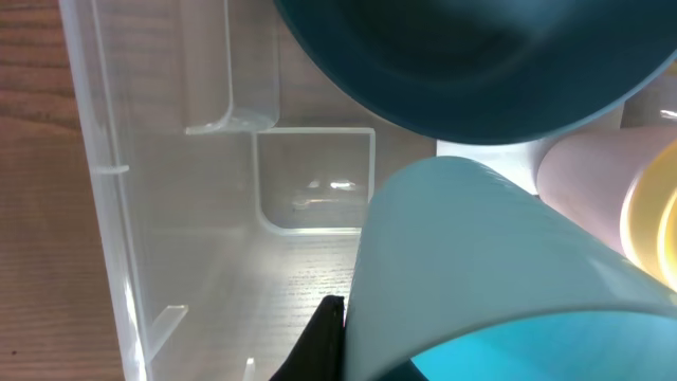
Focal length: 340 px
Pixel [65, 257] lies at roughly 9.0 inches from the camera.
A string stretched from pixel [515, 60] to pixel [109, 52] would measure 8.9 inches.
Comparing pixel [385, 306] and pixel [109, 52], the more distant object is pixel [109, 52].
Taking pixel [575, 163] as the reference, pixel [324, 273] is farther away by 2.1 inches.
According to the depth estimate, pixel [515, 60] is 6.9 inches from the camera.
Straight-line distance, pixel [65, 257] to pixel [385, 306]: 10.0 inches.
